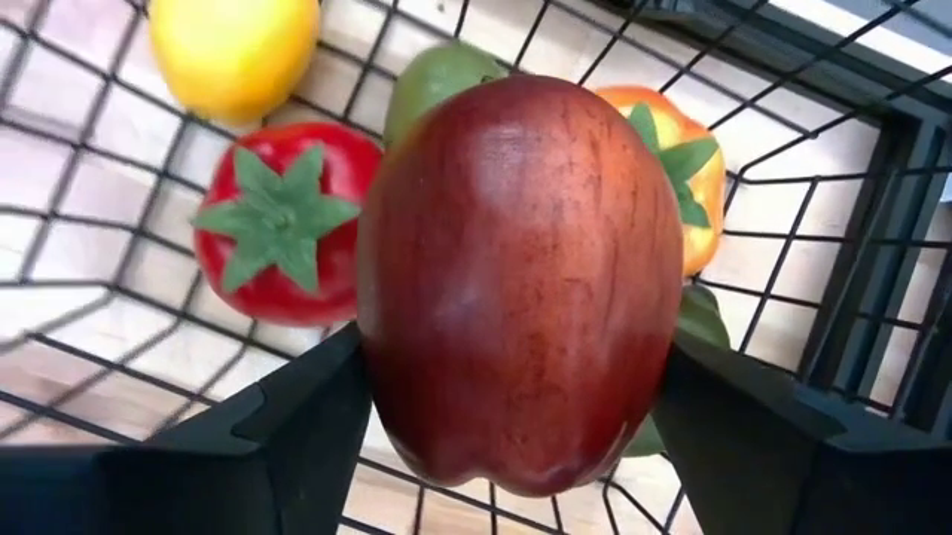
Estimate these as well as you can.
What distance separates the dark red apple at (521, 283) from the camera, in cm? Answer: In camera coordinates, the dark red apple at (521, 283) has a depth of 7.1 cm.
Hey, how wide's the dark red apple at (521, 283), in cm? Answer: A grasp on the dark red apple at (521, 283) requires a jaw opening of about 5.6 cm.
